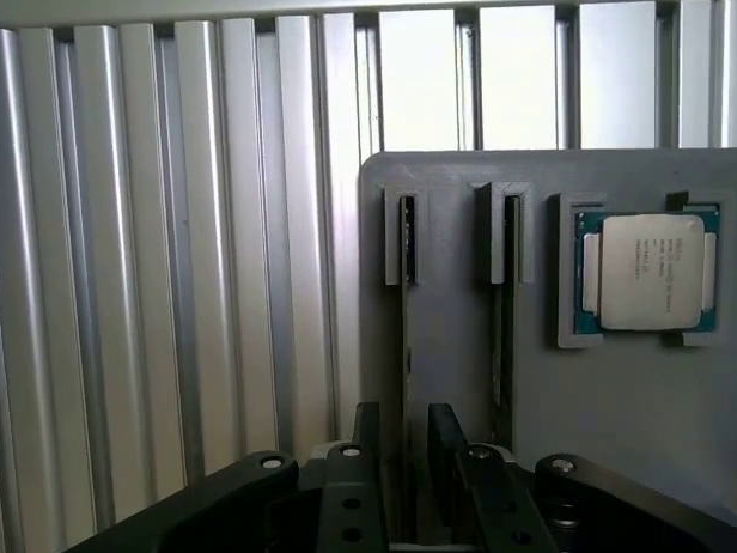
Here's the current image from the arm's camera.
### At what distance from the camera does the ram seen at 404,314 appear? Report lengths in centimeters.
18.1 cm

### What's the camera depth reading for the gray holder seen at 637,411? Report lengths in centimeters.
18.7 cm

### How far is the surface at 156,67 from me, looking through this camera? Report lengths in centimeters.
19.0 cm

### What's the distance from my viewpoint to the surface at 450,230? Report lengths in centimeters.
18.4 cm

